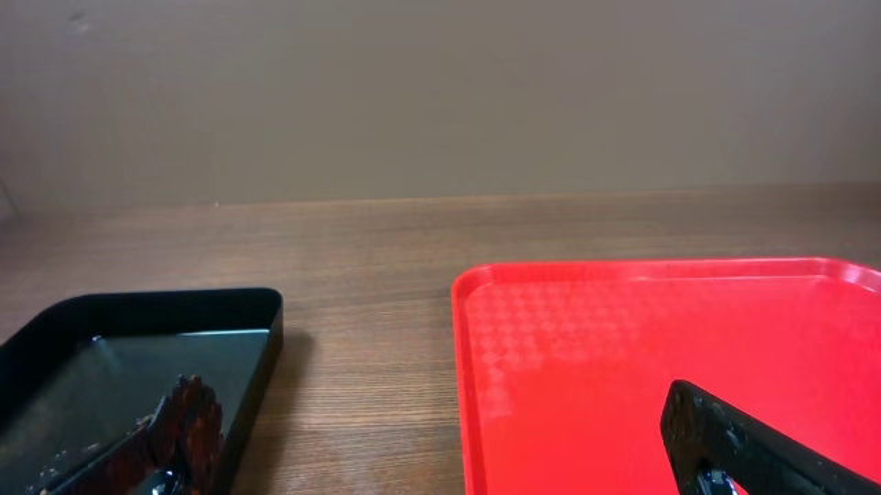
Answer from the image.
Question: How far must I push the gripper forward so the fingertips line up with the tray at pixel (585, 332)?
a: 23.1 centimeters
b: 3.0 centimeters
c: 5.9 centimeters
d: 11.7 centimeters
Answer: a

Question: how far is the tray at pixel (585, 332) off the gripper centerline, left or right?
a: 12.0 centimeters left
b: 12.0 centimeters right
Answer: b

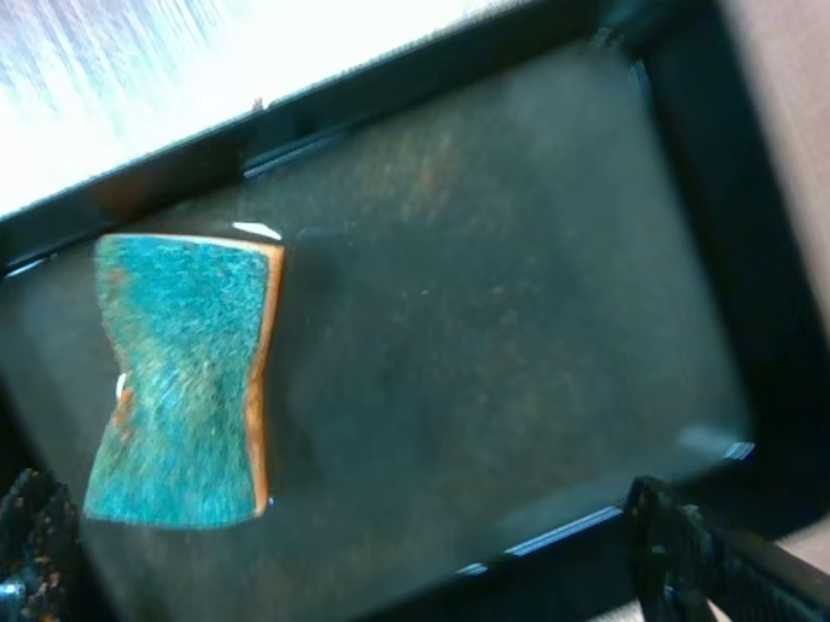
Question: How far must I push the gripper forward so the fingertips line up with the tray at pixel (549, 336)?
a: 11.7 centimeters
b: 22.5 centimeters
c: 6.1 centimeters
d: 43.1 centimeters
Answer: a

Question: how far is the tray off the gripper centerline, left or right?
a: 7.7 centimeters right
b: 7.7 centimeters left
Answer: a

